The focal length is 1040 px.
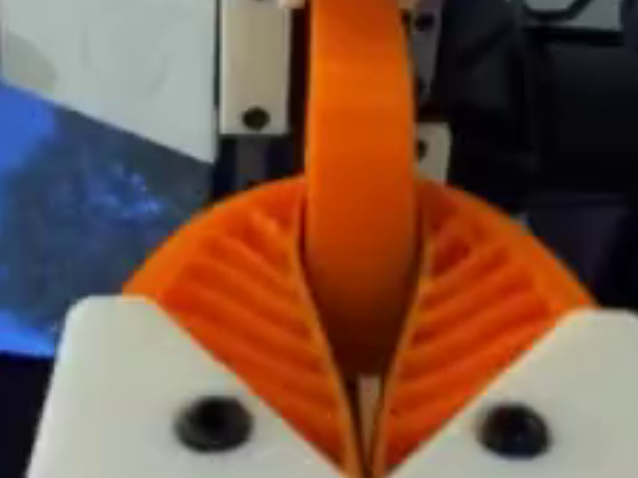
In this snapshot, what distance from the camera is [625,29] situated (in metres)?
0.50

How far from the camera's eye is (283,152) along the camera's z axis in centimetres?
29.8

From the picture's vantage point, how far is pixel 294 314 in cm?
16.5

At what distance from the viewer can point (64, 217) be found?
8.083 feet

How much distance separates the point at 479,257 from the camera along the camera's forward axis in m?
0.17

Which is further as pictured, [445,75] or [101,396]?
[445,75]

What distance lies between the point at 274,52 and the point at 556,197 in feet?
0.63

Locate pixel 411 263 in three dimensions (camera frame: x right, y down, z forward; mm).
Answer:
(15, 4, 172)

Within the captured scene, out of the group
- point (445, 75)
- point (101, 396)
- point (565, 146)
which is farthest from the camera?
point (565, 146)

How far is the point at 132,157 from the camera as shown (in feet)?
8.31

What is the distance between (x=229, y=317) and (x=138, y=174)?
2395 mm

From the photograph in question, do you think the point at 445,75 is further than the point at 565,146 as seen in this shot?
No

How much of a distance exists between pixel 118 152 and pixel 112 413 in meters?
2.45

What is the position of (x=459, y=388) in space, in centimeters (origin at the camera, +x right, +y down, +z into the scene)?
(2.1, 2.1, 15.3)

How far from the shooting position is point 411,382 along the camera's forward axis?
15.4cm

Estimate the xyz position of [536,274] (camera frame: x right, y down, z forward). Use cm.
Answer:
(3.5, 0.6, 16.7)

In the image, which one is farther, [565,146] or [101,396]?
[565,146]

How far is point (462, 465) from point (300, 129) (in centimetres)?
16.6

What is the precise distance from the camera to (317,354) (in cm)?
15.9

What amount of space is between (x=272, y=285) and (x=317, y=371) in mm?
18

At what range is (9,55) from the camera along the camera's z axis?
342mm

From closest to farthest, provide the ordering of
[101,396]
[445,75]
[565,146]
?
[101,396]
[445,75]
[565,146]
